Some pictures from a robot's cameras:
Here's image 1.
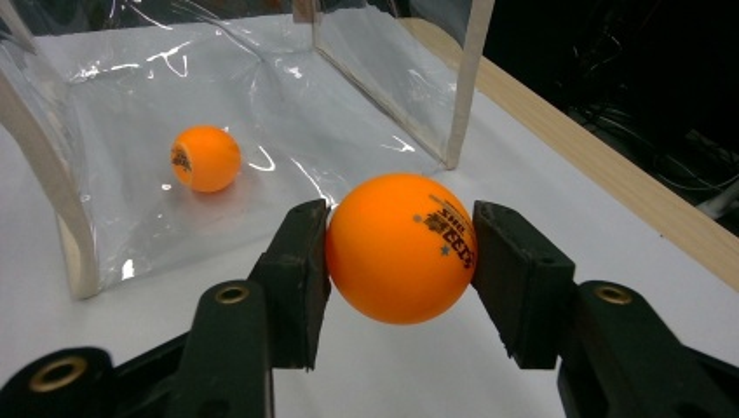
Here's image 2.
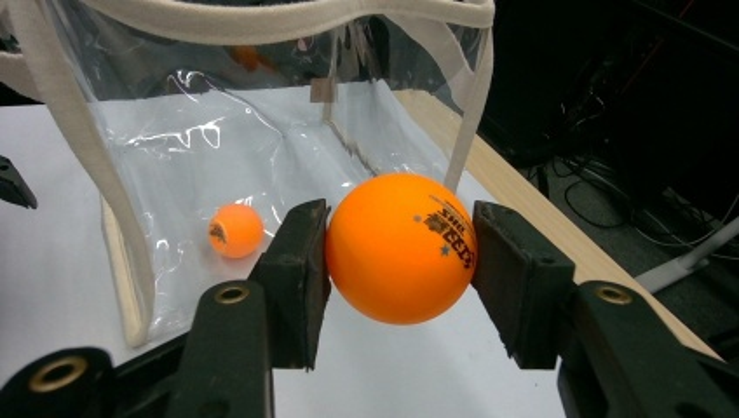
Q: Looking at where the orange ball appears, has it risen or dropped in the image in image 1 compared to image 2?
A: Risen
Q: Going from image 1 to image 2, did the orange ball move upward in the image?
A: No
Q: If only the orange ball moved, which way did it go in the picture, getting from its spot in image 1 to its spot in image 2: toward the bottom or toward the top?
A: Toward the bottom
